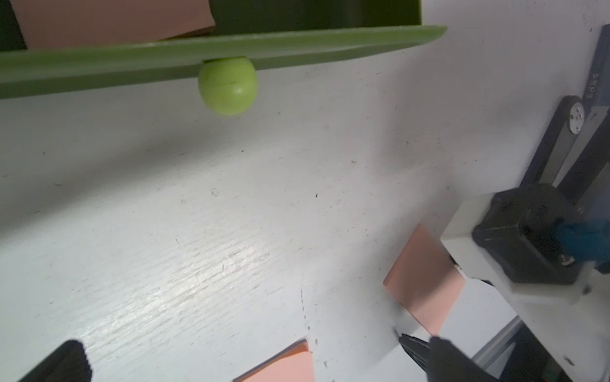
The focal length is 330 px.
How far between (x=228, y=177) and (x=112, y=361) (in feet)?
0.328

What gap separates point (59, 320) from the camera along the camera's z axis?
141mm

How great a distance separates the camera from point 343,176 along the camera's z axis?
219 millimetres

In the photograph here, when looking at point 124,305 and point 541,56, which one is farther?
point 541,56

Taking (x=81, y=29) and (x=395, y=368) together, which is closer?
(x=81, y=29)

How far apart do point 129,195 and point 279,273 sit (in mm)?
96

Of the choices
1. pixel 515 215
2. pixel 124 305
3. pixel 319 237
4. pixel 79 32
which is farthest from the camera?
pixel 319 237

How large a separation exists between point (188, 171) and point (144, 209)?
0.027 meters

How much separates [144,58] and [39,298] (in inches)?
4.64

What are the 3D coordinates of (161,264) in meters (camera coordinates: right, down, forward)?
(-0.073, 0.034, 0.163)

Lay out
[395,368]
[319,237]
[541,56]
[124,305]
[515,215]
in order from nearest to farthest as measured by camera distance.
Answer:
[124,305] < [515,215] < [319,237] < [395,368] < [541,56]

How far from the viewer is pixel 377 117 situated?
0.228 m

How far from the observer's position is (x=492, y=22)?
0.921 ft

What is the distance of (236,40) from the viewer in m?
0.094

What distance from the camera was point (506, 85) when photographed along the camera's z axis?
11.90 inches

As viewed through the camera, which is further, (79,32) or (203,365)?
(203,365)

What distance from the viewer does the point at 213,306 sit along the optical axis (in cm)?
18.2

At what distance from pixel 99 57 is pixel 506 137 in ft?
1.068

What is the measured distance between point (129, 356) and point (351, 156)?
0.162 meters

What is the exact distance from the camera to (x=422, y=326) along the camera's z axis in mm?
286

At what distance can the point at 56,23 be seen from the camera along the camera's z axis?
0.116m

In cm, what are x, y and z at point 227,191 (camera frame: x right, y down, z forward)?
(-4.3, 0.0, 17.6)

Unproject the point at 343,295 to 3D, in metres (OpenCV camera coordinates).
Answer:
(0.024, 0.065, 0.234)
